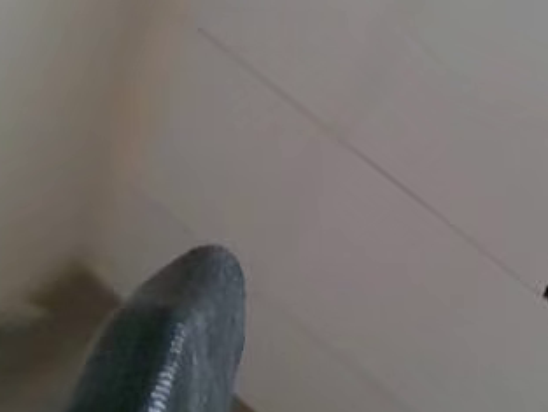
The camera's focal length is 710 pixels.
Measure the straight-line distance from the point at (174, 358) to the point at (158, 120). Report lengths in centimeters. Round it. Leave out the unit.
75
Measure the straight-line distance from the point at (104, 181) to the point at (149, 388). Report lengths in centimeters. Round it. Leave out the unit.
80
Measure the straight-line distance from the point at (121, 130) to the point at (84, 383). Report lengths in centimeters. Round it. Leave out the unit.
78
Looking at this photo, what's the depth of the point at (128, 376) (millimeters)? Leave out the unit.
66
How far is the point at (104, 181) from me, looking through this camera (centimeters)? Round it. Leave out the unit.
84
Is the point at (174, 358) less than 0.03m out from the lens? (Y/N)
N.
